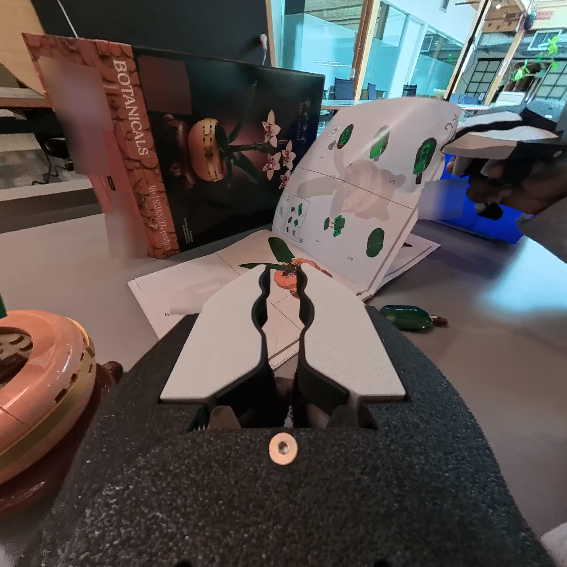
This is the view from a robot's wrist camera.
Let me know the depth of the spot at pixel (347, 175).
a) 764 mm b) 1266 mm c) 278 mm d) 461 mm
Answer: c)
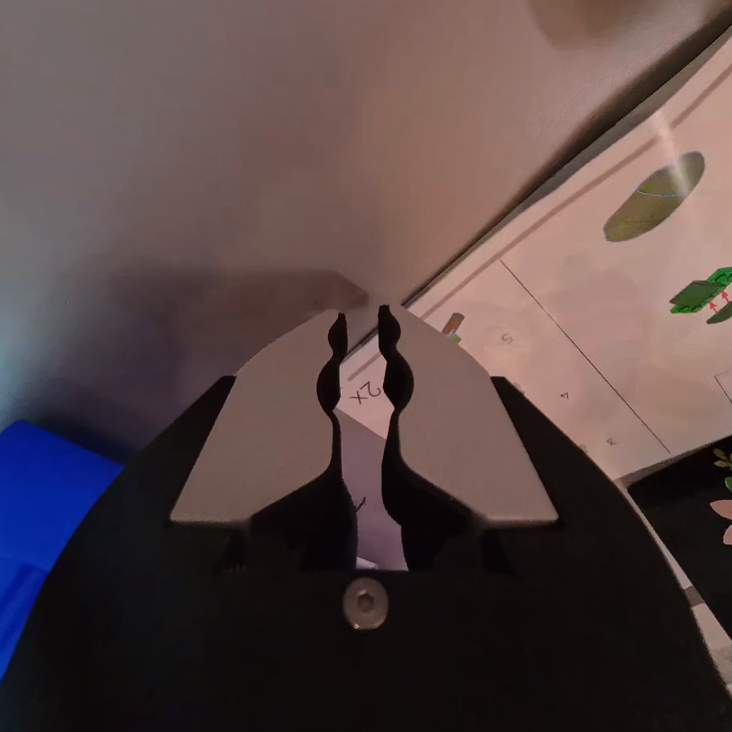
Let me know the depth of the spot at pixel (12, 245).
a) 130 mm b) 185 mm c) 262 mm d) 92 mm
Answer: a)
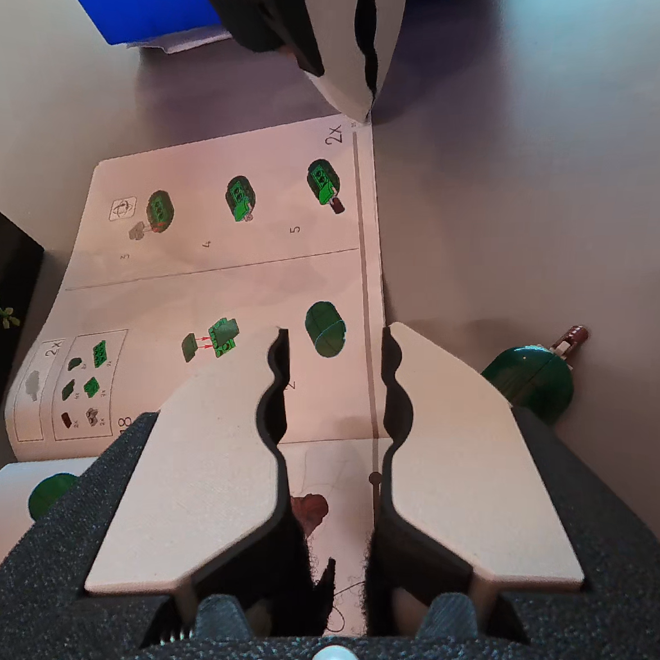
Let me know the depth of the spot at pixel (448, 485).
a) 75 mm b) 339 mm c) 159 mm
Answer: a)
